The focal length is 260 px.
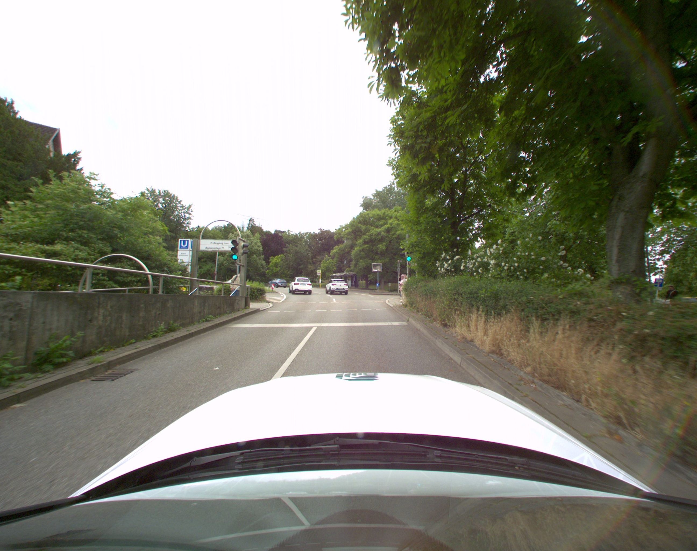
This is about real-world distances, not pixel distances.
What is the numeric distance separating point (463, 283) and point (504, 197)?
2418 mm

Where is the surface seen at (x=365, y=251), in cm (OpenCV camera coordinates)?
(158, -285, 3353)

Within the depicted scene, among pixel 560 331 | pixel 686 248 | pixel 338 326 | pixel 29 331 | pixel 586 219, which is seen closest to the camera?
pixel 560 331

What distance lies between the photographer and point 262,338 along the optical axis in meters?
6.50

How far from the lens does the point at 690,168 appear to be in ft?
16.3

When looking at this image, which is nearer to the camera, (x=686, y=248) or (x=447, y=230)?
(x=447, y=230)

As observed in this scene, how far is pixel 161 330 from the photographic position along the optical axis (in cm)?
625

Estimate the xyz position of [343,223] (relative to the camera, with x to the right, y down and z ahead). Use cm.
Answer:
(-139, -682, 3583)

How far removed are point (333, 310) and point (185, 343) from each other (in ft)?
21.0

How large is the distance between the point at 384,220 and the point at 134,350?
32838mm

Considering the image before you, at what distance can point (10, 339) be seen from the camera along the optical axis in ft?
11.6

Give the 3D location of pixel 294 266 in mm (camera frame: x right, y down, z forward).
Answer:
(-13071, -1722, 58343)

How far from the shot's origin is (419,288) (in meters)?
9.87

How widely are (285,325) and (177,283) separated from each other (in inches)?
248

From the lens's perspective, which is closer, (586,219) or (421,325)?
(586,219)

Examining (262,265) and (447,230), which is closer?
(447,230)

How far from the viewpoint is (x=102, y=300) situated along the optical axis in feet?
15.8

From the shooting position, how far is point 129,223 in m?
8.64

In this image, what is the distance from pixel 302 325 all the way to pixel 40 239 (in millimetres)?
7701

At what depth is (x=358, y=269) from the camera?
3814cm

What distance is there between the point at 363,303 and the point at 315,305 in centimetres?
279

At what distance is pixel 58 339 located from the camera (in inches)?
162

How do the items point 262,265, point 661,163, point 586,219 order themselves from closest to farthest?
point 661,163 → point 586,219 → point 262,265
